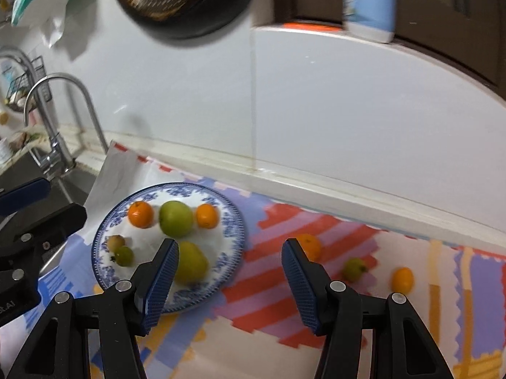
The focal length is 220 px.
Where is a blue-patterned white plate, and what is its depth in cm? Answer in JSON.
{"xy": [230, 219], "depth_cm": 29.6}
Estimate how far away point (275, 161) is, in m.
0.301
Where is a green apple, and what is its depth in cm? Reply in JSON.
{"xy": [176, 218], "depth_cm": 26.5}
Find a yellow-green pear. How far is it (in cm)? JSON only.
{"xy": [192, 262], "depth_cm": 21.7}
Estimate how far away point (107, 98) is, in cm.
37.8
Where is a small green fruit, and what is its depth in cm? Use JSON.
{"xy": [353, 268], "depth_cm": 21.1}
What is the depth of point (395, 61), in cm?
15.2
